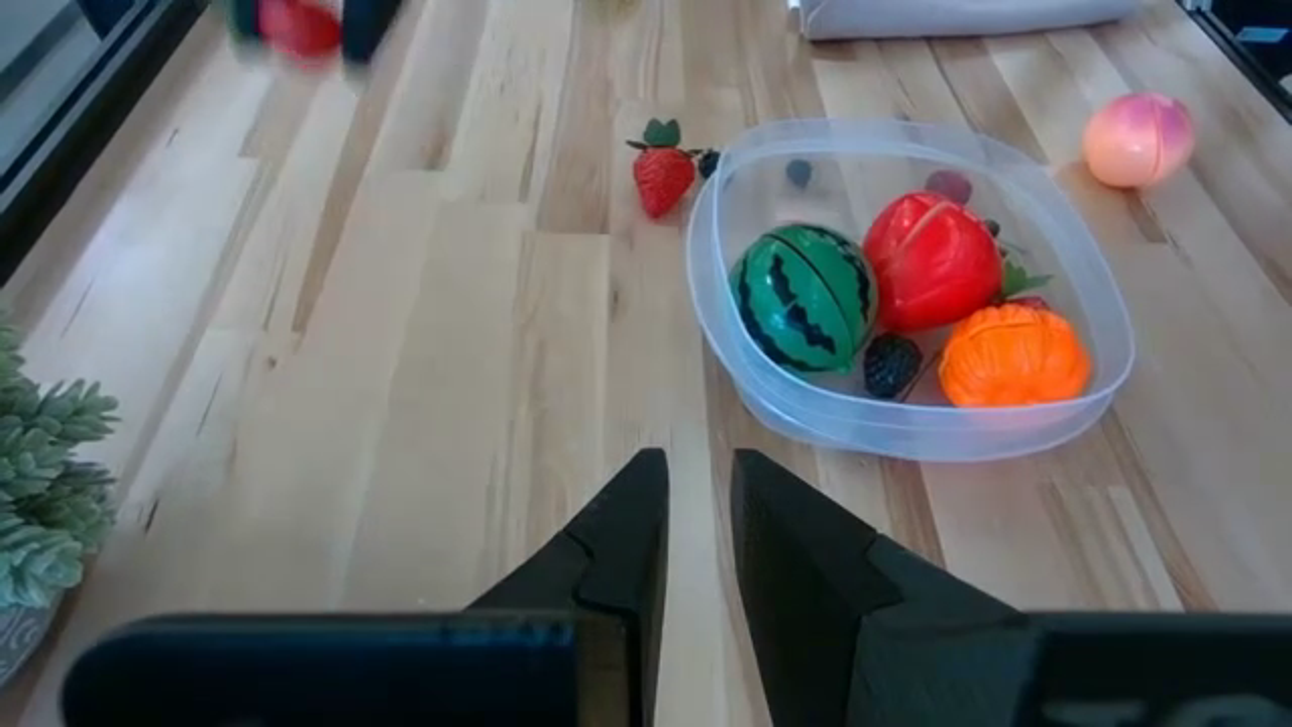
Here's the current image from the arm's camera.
[request] Give your best guess for how wide the striped green melon is. Answer in centimetres. Use a full sentence.
[reply] The width of the striped green melon is 5.6 cm.
[request] Estimate the distance that separates the striped green melon at (804,291) and the small dark berry at (891,362). Answer in centimetres. Use a full sentence.
[reply] The distance of the striped green melon at (804,291) from the small dark berry at (891,362) is about 5.6 cm.
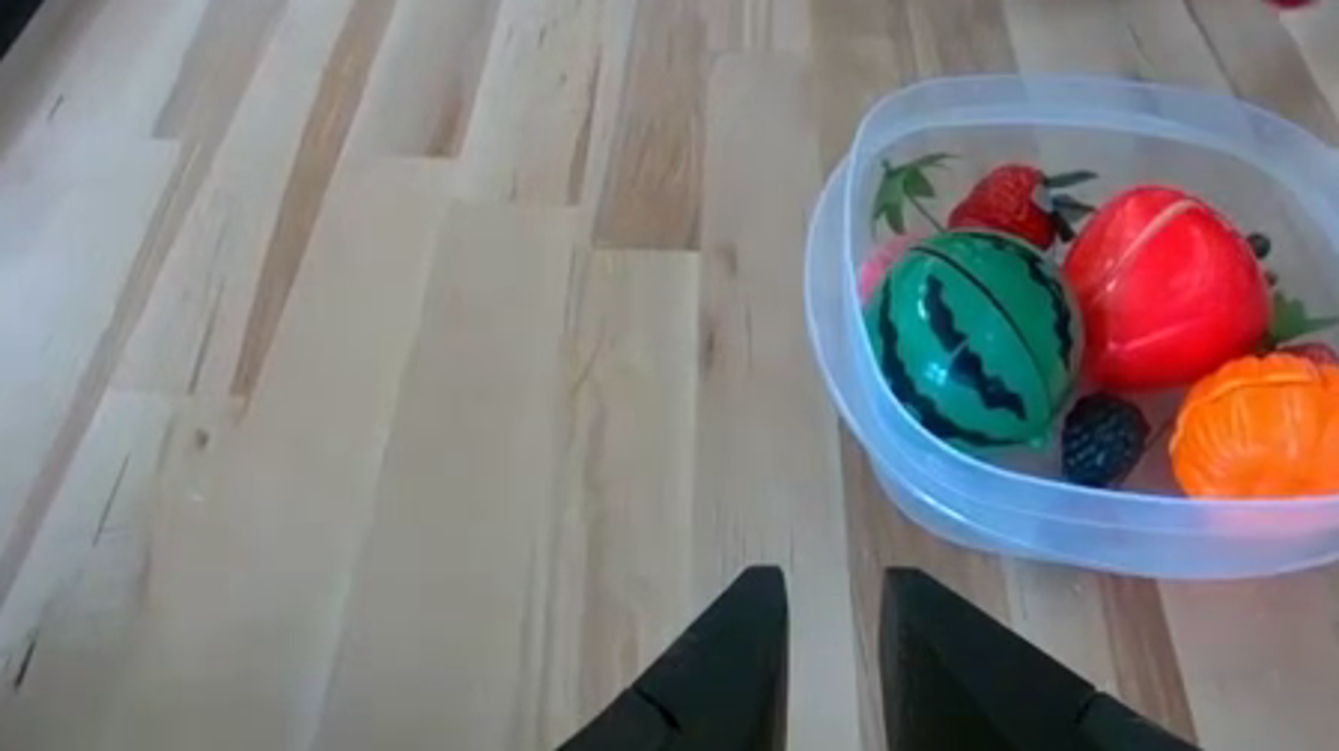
[request] Estimate the distance that separates the striped green melon at (970,317) and the red tomato at (1161,263). Answer in centimetres. Use a full sentence.
[reply] The distance of the striped green melon at (970,317) from the red tomato at (1161,263) is about 6.1 cm.
